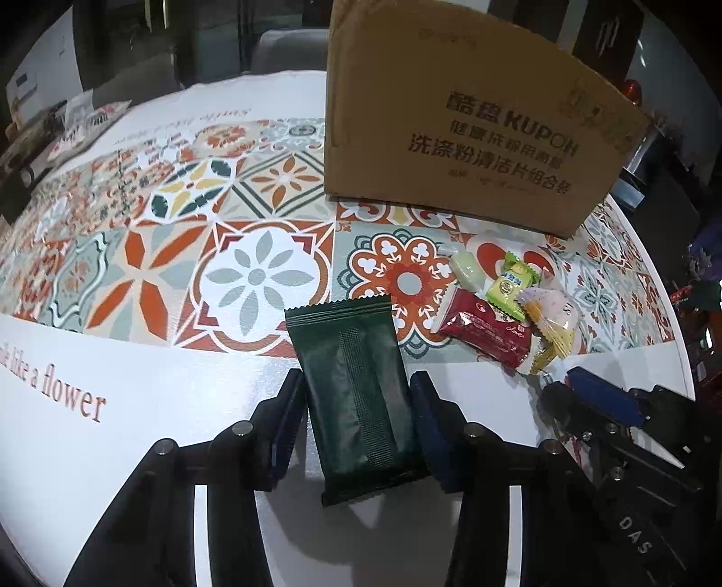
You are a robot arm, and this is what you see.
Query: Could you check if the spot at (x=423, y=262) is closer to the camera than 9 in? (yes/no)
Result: yes
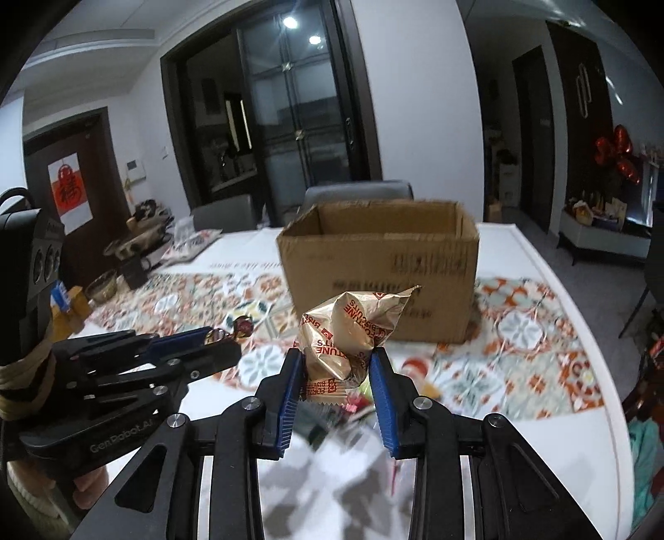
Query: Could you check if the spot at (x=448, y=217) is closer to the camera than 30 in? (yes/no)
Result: yes
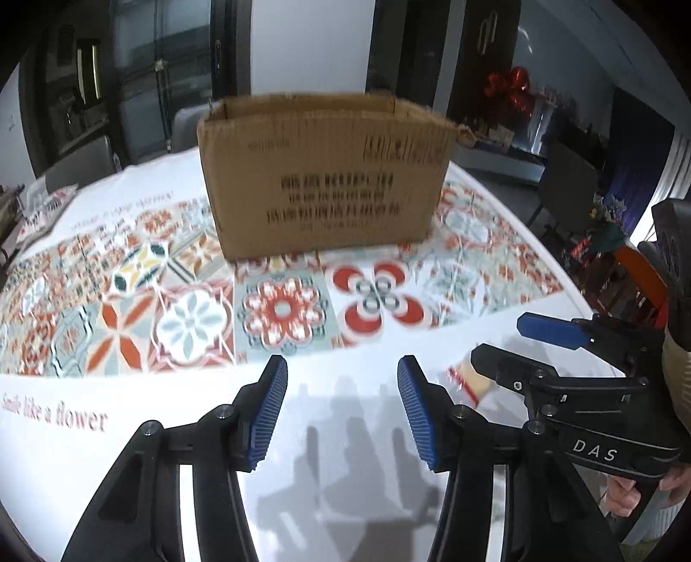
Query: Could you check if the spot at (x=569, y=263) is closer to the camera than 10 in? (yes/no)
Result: no
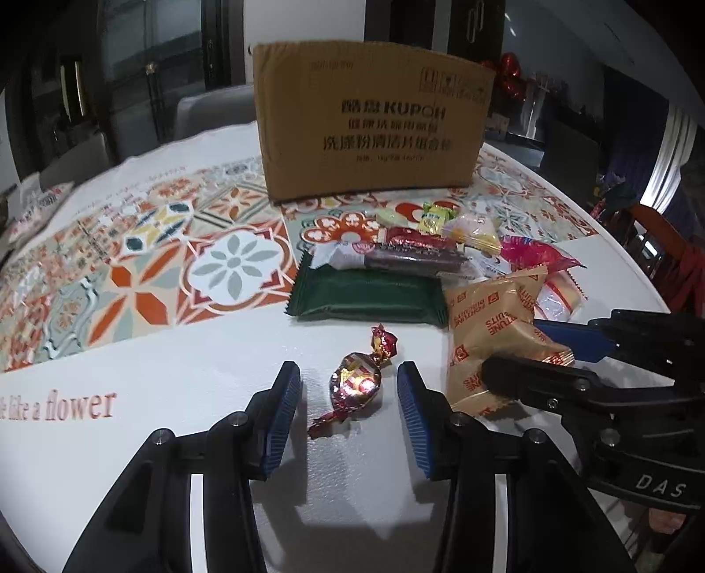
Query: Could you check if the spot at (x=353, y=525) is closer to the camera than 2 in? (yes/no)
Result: no
